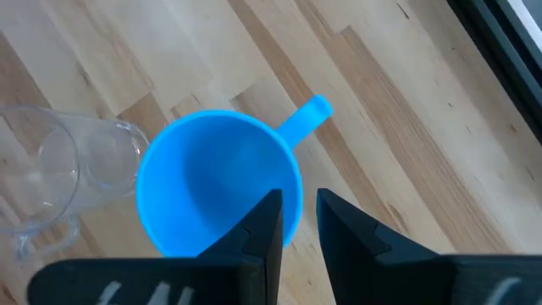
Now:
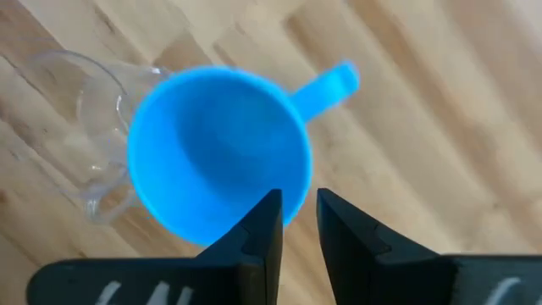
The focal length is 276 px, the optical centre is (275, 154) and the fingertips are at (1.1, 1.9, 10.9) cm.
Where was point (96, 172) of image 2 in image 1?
[45, 207]
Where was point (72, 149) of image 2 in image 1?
[29, 184]
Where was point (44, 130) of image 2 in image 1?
[4, 160]
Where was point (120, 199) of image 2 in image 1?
[60, 237]
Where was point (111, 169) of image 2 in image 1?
[59, 207]
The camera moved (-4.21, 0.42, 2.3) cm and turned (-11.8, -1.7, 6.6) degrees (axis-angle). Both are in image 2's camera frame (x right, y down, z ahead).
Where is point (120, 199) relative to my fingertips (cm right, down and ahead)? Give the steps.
Same point in image 1: (60, 237)
Lens distortion: small
Corrected for the turn = (60, 237) rotated by (11.8, 1.7, -6.6) degrees = (89, 199)
Parallax in x = 89 − 120 = -31 px
Pixels from centre = 89 − 275 = -186 px
Depth = (focal length × move right − pixels from centre × move ahead) ÷ parallax = (276 × (-4.21) − (-186) × 2.3) ÷ (-31) = (-1161.96 − (-427.8)) ÷ (-31) = -734.16 ÷ (-31) = 23.7 cm
Right of the camera ≈ -13.5 cm
Down from the camera ≈ 3.9 cm
From the fingertips = (right, down, depth) − fingertips = (-13.5, 3.9, 23.7) − (1.1, 1.9, 10.9) = (-14.6, 2.0, 12.8) cm
Between the fingers? no
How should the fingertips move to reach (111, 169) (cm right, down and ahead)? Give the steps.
Same point in image 1: (59, 207)
Lens distortion: small
Corrected for the turn = (59, 207) rotated by (11.8, 1.7, -6.6) degrees = (81, 172)
Parallax in x = 81 − 111 = -30 px
Pixels from centre = 81 − 275 = -194 px
Depth = (focal length × move right − pixels from centre × move ahead) ÷ parallax = (276 × (-4.21) − (-194) × 2.3) ÷ (-30) = (-1161.96 − (-446.2)) ÷ (-30) = -715.76 ÷ (-30) = 23.9 cm
Right of the camera ≈ -14.4 cm
Down from the camera ≈ 1.4 cm
From the fingertips = (right, down, depth) − fingertips = (-14.4, 1.4, 23.9) − (1.1, 1.9, 10.9) = (-15.5, -0.5, 13.0) cm
Between the fingers? no
